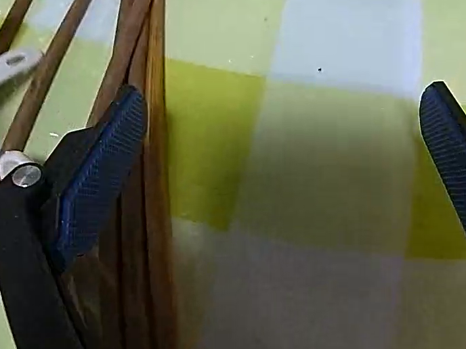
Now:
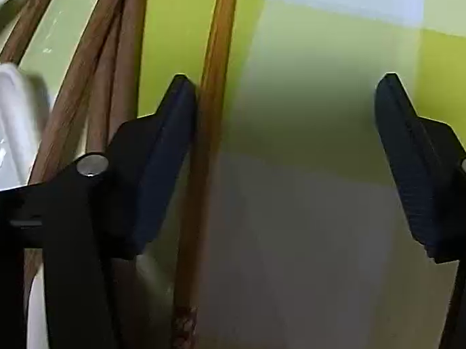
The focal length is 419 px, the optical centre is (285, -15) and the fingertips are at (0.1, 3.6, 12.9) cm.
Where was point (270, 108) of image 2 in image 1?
[276, 185]
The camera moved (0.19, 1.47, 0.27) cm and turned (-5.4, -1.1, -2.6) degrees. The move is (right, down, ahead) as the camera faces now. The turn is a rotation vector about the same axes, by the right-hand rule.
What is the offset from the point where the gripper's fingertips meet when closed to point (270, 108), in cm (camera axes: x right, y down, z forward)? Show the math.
Match in image 1: (276, 185)
Lens distortion: too large to triangulate
Depth by eye ≈ 12.6 cm
Right of the camera = (x - centre x) · depth / focal length = (270 - 285) · 12.6 / 419 = -0.5 cm
Down from the camera = (y - centre y) · depth / focal length = (108 - (-15)) · 12.6 / 419 = 3.7 cm
Offset = (right, down, depth) - fingertips = (-0.5, 3.7, 12.6) - (0.1, 3.6, 12.9) = (-0.6, 0.1, -0.3) cm
If I closed now, would that point be between the fingertips? yes
